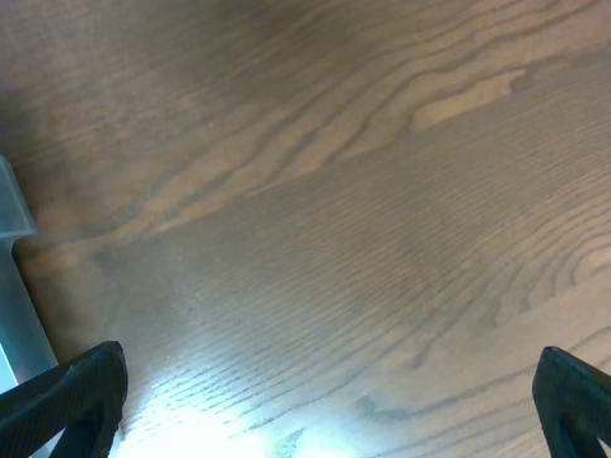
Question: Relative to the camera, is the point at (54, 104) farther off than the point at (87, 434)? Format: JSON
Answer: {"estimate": true}

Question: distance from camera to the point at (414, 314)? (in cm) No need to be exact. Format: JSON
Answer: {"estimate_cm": 33}

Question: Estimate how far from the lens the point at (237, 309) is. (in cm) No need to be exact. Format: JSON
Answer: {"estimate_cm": 32}

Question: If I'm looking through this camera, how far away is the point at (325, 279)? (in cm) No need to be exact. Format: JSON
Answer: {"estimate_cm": 33}

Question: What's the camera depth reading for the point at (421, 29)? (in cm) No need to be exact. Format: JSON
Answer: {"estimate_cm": 34}

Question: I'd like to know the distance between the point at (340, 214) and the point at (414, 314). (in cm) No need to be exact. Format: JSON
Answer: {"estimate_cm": 10}

